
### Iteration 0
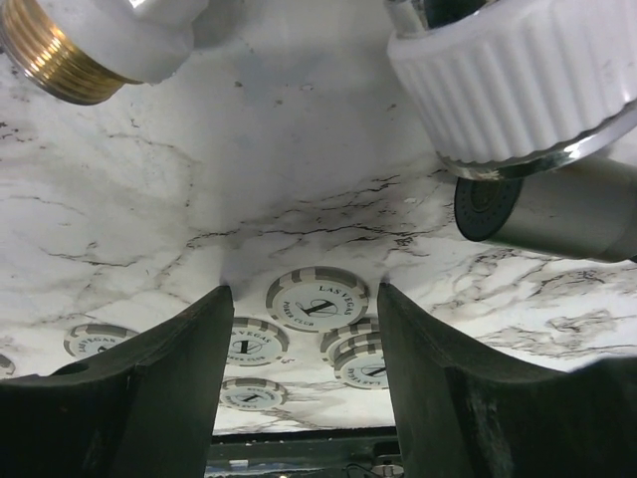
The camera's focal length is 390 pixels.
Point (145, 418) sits 2.9 in from the camera.
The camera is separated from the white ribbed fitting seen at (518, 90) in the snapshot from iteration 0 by 2.1 in.
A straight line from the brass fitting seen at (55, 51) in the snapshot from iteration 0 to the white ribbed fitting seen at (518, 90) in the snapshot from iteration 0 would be 2.8 in long.

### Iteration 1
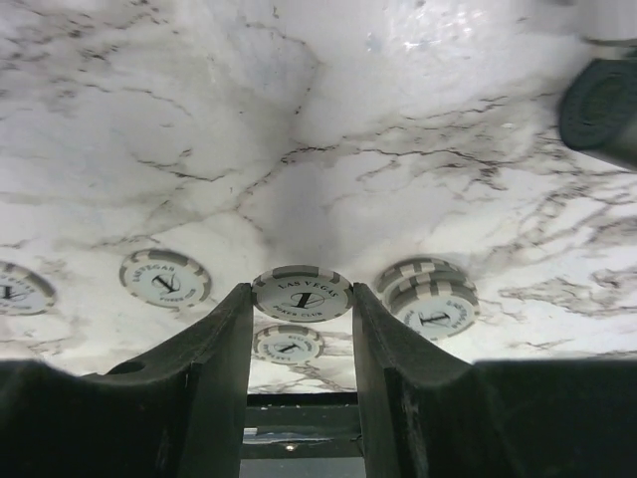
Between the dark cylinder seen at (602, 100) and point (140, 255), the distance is 6.6 in.
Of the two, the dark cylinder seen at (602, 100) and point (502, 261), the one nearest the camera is the dark cylinder seen at (602, 100).
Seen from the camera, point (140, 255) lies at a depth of 6.5 in.
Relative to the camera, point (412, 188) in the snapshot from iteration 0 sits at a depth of 4.5 in.

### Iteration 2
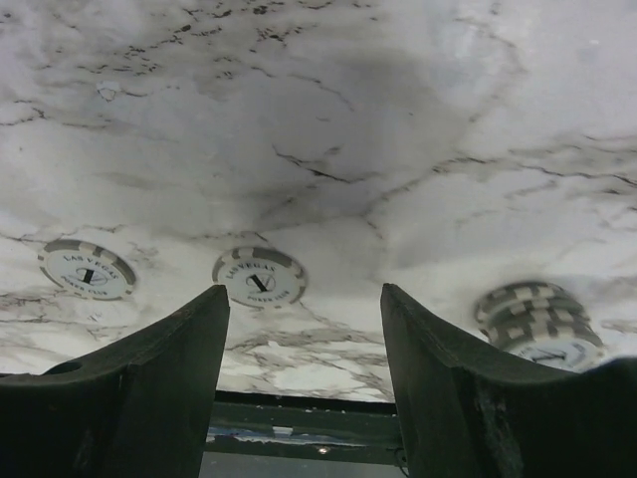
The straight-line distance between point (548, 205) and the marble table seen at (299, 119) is 3.4 in.
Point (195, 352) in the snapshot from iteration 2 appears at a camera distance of 4.1 in.
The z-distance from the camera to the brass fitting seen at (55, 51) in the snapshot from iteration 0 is 2.4 in.
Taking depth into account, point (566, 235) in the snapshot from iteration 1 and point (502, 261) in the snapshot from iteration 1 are 1.1 in apart.
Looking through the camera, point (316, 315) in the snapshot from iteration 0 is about 6.2 in away.
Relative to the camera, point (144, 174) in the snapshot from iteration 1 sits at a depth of 5.4 in.
